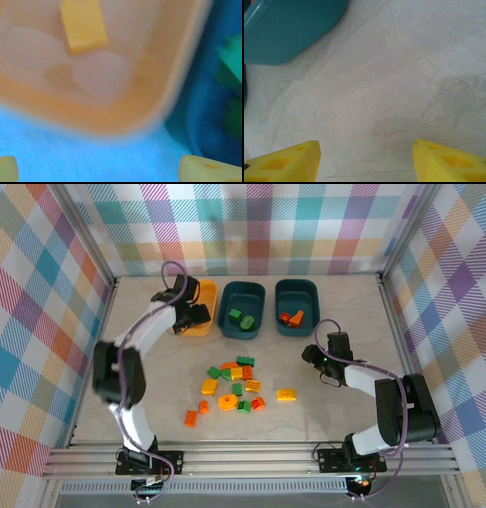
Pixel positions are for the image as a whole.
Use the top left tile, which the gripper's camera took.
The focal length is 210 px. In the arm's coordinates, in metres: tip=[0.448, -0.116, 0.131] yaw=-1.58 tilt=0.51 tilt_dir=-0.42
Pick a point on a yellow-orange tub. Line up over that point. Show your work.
Yellow-orange tub: pixel (36, 114)
Spot straight below the gripper: (72, 125)
Offset right in the picture ~ -0.032 m
Offset up in the picture ~ 0.016 m
Picture right, in the arm's axes = (cos(yaw), sin(yaw)) = (cos(-1.58), sin(-1.58)) = (-0.009, -1.000)
Picture up, in the arm's axes = (-sin(yaw), cos(yaw)) = (1.000, -0.009)
Move = offset right * picture right + offset up * picture up = -0.032 * (-0.009, -1.000) + 0.016 * (1.000, -0.009) = (0.016, 0.032) m
New position = tip + move = (0.448, -0.116) + (0.016, 0.032) = (0.464, -0.084) m
Distance to move = sqrt(0.016**2 + 0.032**2) = 0.036 m
Lined up before the move (within 0.02 m)? 0.036 >= 0.02, so no
